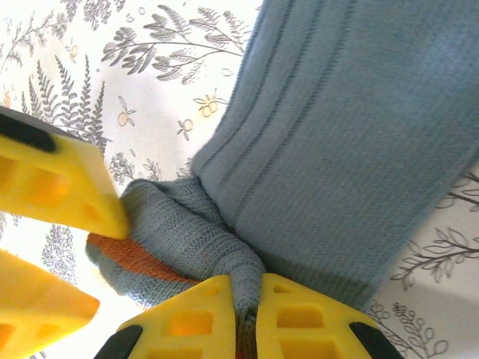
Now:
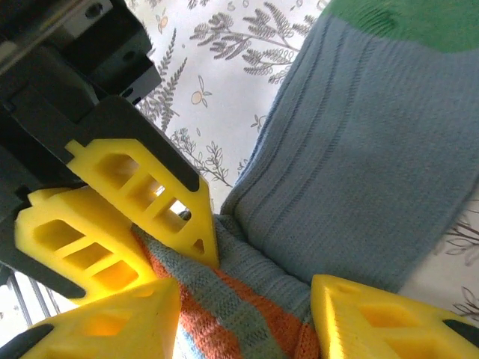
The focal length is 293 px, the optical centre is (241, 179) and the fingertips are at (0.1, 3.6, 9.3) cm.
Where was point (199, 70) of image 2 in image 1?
[118, 90]
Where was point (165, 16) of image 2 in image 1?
[74, 45]
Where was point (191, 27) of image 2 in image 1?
[100, 49]
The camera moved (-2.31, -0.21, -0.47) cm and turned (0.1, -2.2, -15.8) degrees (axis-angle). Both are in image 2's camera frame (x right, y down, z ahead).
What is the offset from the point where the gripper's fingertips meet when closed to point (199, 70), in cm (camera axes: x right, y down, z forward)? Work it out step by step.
In image 1: (118, 90)
Lens distortion: small
Corrected for the turn = (118, 90) rotated by (-0.1, 2.2, 15.8) degrees = (159, 64)
Parallax in x = 159 − 199 = -40 px
Pixels from centre = 159 − 241 = -82 px
Depth = (focal length × move right − pixels from centre × move ahead) / parallax = (293 × (-2.31) − (-82) × (-0.47)) / (-40) = (-676.83 − 38.54) / (-40) = -715.37 / (-40) = 17.9 cm
Right of the camera = (x − centre x) × depth / focal length = (199 − 241) × 17.9 / 293 = -2.6 cm
Down from the camera = (y − centre y) × depth / focal length = (70 − 179) × 17.9 / 293 = -6.7 cm
Offset = (right, down, depth) − fingertips = (-2.6, -6.7, 17.9) − (0.1, 3.6, 9.3) = (-2.7, -10.3, 8.6) cm
Between the fingers? no
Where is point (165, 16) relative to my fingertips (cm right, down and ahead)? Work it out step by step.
In image 1: (74, 45)
Lens distortion: small
Corrected for the turn = (74, 45) rotated by (-0.1, 2.2, 15.8) degrees = (130, 10)
Parallax in x = 130 − 165 = -35 px
Pixels from centre = 130 − 241 = -111 px
Depth = (focal length × move right − pixels from centre × move ahead) / parallax = (293 × (-2.31) − (-111) × (-0.47)) / (-35) = (-676.83 − 52.17) / (-35) = -729 / (-35) = 20.8 cm
Right of the camera ≈ -5.5 cm
Down from the camera ≈ -11.7 cm
Offset = (right, down, depth) − fingertips = (-5.5, -11.7, 20.8) − (0.1, 3.6, 9.3) = (-5.6, -15.3, 11.5) cm
Between the fingers? no
